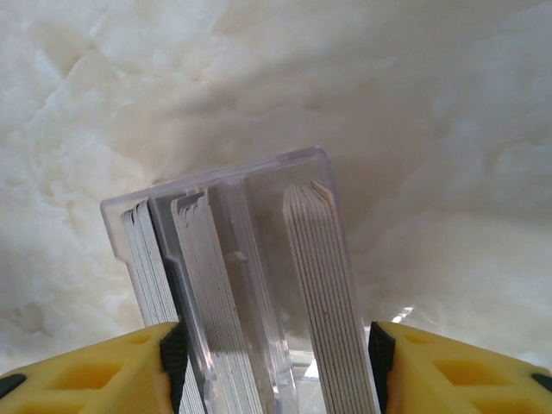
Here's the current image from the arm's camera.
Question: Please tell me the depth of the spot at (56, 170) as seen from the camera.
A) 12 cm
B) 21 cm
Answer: B)

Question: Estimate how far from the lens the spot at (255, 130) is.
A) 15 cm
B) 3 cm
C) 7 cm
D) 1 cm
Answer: A)

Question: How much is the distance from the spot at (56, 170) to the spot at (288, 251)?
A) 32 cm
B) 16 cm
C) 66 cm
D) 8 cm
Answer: B)

